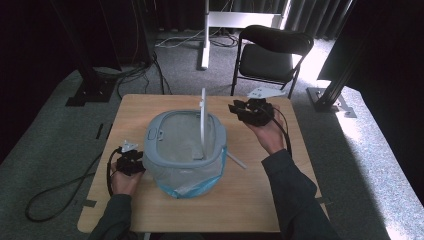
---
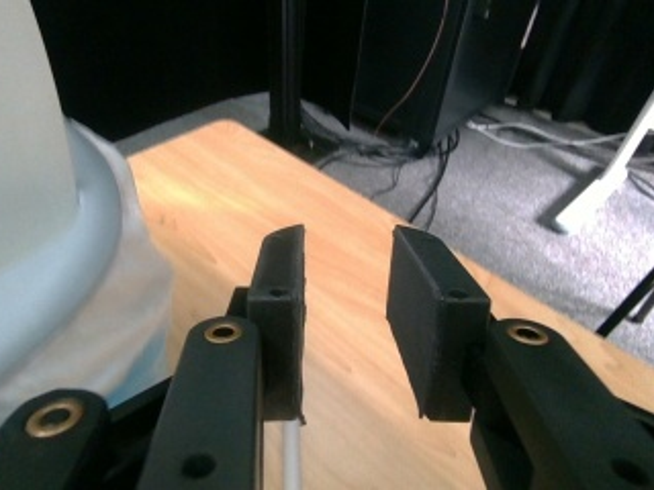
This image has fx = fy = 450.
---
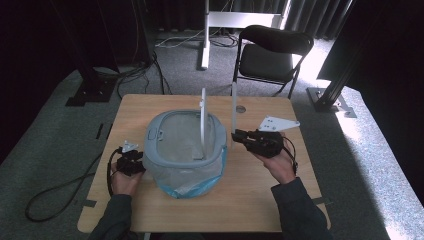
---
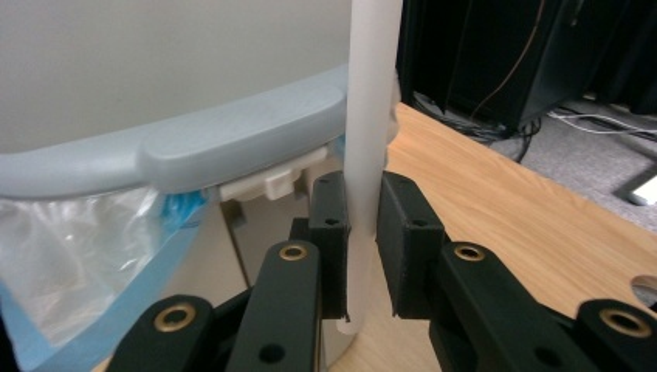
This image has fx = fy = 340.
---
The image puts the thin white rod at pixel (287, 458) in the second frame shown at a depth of 1.0 ft.
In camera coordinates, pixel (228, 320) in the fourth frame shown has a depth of 0.2 ft.
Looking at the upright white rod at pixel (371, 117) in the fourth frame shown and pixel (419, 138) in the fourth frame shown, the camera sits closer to the upright white rod at pixel (371, 117) in the fourth frame shown.
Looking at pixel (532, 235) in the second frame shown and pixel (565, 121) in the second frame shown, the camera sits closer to pixel (532, 235) in the second frame shown.
